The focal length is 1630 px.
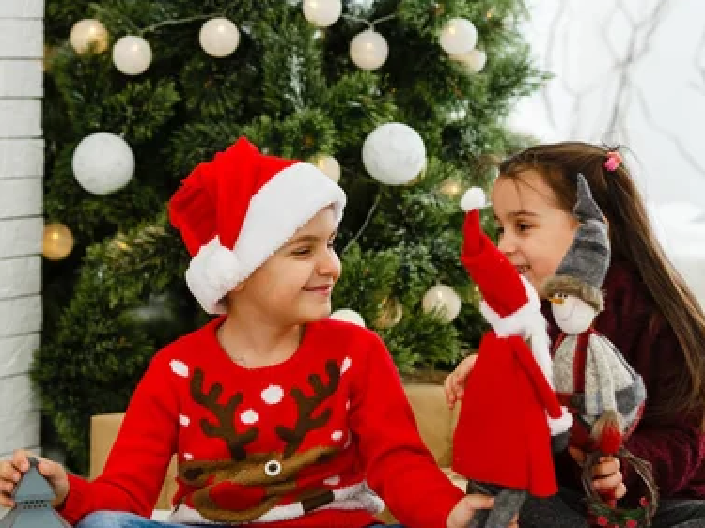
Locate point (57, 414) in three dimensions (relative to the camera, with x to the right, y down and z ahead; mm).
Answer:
(-535, 273, 2926)

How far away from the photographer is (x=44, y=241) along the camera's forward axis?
9.85 feet

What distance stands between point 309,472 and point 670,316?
20.1 inches

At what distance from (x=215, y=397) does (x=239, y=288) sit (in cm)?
14

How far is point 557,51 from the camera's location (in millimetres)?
4983

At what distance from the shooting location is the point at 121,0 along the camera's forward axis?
115 inches

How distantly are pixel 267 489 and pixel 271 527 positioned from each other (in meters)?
0.05

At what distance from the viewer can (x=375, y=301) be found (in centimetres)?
272

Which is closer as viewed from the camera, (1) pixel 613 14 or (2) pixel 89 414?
(2) pixel 89 414

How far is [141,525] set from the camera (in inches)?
79.0

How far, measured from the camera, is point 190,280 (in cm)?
212

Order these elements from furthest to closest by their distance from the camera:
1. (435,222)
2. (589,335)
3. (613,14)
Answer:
(613,14) → (435,222) → (589,335)

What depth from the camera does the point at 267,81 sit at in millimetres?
2766

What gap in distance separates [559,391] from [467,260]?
0.86 feet

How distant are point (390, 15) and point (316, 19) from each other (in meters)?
0.19

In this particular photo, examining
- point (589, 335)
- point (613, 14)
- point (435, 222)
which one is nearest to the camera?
point (589, 335)

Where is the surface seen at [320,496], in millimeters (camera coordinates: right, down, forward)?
(-41, 300, 2090)

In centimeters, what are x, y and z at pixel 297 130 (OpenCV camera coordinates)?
(-9, -22, 270)

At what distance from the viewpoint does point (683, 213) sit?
4143 millimetres

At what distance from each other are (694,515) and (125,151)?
47.0 inches

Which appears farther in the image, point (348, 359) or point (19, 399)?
point (19, 399)

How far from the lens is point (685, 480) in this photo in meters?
2.18

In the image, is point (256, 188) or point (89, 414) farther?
point (89, 414)
